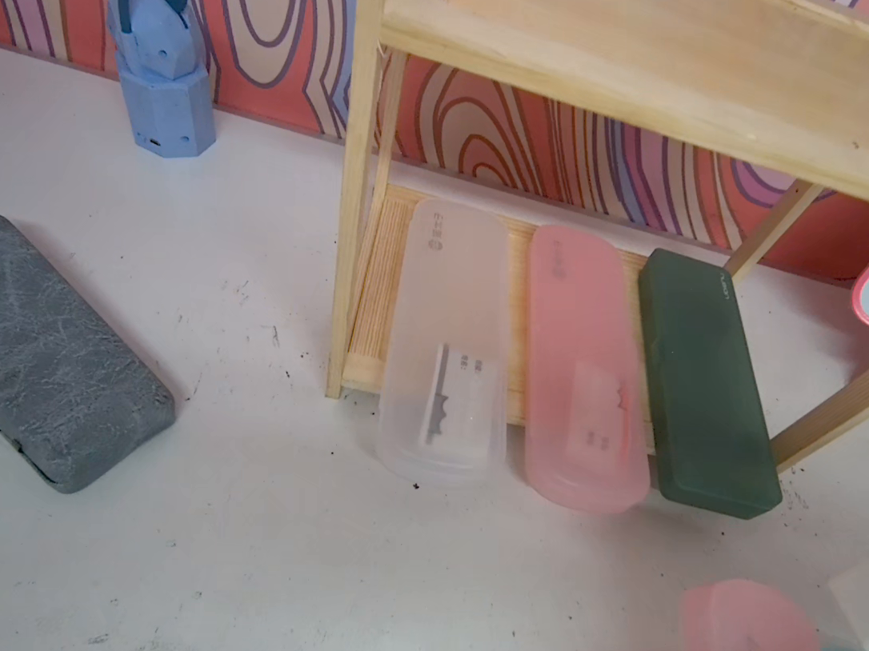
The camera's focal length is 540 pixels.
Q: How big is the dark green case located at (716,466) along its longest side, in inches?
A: 7.8 in.
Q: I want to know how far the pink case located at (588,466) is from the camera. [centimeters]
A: 31.7 cm.
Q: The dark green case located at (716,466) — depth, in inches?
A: 13.0 in.
